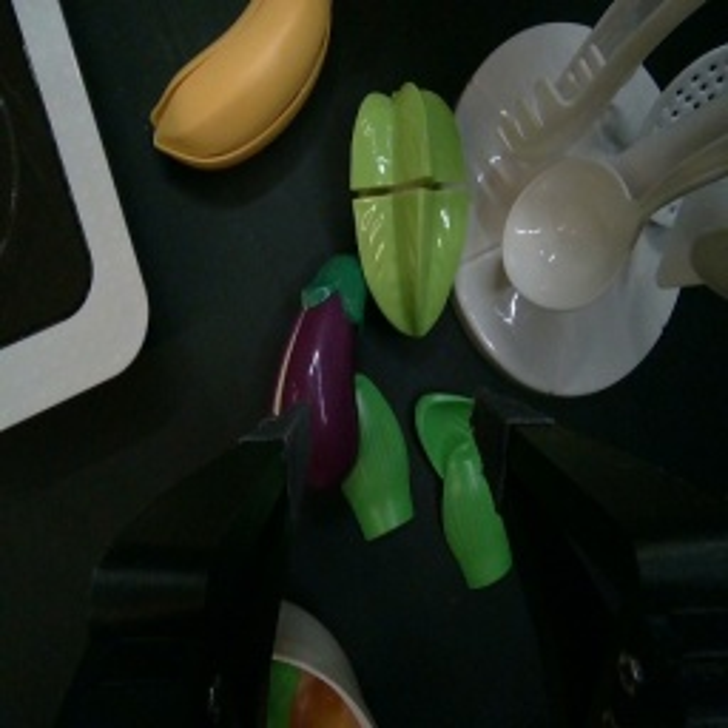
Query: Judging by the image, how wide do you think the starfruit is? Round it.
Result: ~5 centimeters
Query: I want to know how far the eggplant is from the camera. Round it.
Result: ~18 centimeters
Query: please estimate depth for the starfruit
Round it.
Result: ~18 centimeters
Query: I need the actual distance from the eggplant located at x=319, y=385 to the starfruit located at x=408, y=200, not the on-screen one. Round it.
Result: ~6 centimeters
